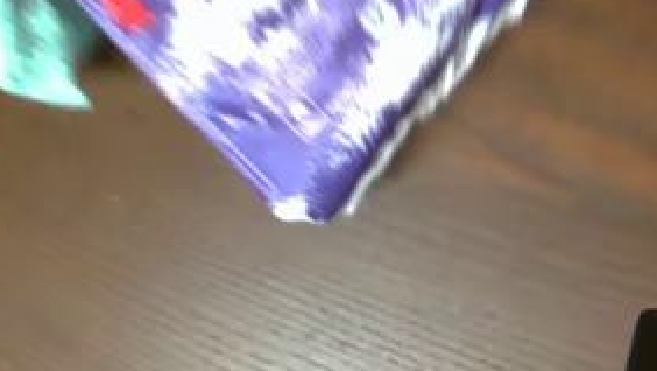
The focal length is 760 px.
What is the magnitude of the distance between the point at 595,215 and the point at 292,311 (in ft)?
0.342

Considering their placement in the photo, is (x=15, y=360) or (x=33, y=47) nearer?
(x=33, y=47)

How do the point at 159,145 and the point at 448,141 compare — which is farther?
the point at 159,145

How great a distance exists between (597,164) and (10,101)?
9.01 inches

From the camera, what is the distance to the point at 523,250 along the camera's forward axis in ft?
0.807

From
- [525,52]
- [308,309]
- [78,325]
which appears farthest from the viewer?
[78,325]

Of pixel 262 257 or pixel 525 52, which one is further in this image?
pixel 262 257

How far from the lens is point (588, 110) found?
0.775ft

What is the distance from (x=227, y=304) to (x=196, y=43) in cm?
11.0

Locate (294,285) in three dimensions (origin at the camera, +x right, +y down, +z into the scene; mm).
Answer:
(-13, 35, 272)

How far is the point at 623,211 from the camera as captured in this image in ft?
0.773

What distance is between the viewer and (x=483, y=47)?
0.800ft

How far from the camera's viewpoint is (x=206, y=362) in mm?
287

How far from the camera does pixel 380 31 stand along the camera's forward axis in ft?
0.643

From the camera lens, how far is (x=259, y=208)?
27.4 centimetres

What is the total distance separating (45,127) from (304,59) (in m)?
0.151

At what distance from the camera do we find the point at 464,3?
0.632 ft

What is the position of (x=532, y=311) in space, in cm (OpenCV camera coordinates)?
(6.1, 3.8, 24.7)

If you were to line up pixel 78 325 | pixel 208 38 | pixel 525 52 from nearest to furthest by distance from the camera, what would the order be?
pixel 208 38 → pixel 525 52 → pixel 78 325

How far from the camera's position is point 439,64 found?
0.205 meters

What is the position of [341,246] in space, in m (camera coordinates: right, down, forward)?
(0.003, 0.020, 0.265)

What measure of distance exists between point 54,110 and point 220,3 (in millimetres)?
127

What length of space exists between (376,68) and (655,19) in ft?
0.290
